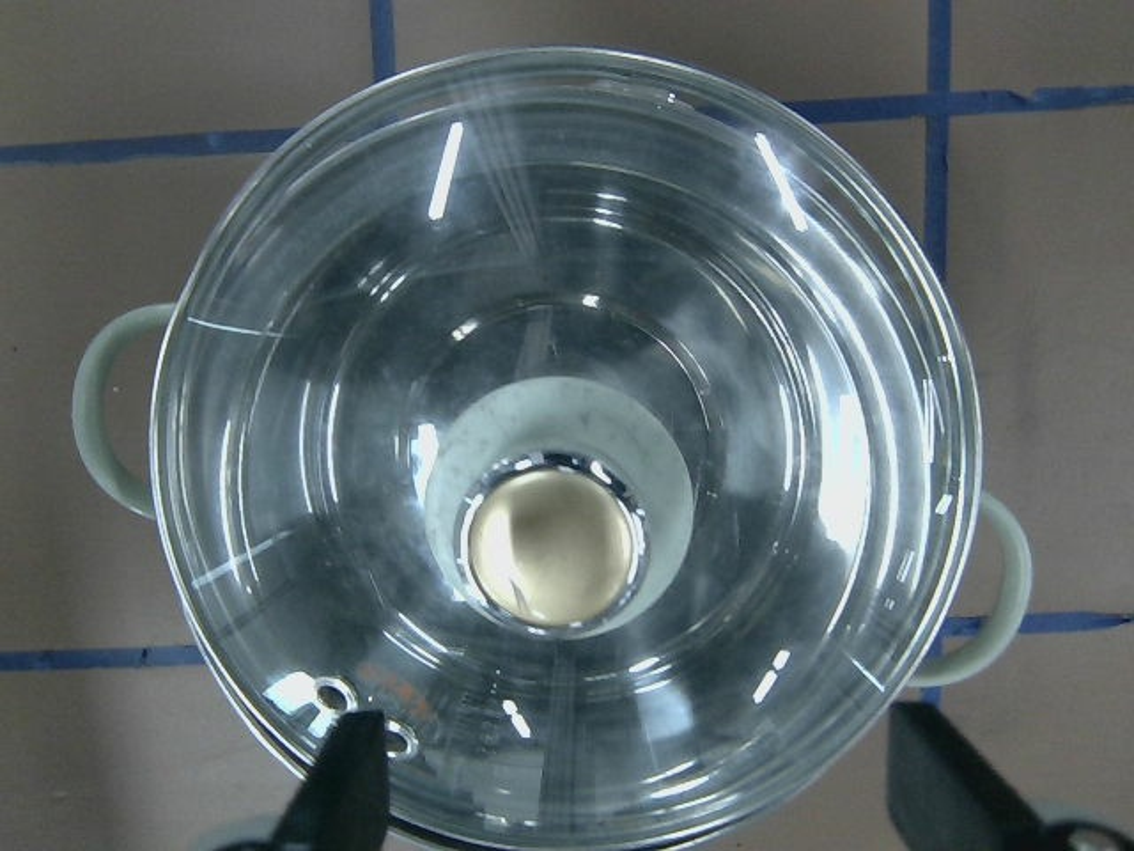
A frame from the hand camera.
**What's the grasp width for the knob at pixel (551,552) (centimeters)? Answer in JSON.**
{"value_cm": 6.8}

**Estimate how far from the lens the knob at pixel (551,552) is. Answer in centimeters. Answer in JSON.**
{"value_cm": 18.3}

